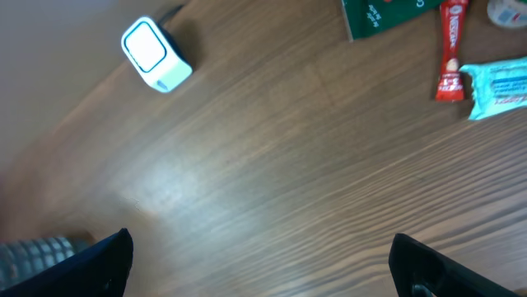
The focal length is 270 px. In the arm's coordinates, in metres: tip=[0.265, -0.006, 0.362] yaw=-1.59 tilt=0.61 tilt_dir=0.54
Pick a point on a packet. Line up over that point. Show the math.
Packet: pixel (500, 77)
Going straight down, the gripper lands at: (340, 186)
Offset right in the image ≈ 0.210 m
Offset up in the image ≈ 0.151 m
Image right, in the arm's axes = (cos(yaw), sin(yaw)) = (cos(-1.59), sin(-1.59)) = (-0.019, -1.000)
Image up, in the arm's axes = (-sin(yaw), cos(yaw)) = (1.000, -0.019)
Move = offset right * image right + offset up * image up = 0.210 * (-0.019, -1.000) + 0.151 * (1.000, -0.019) = (0.147, -0.213) m
Target = tip + move = (0.265, -0.006) + (0.147, -0.213) = (0.412, -0.219) m
Distance to move = sqrt(0.147^2 + (-0.213)^2) = 0.259 m
Lined up to begin with (within 0.02 m)? 0.259 >= 0.02, so no
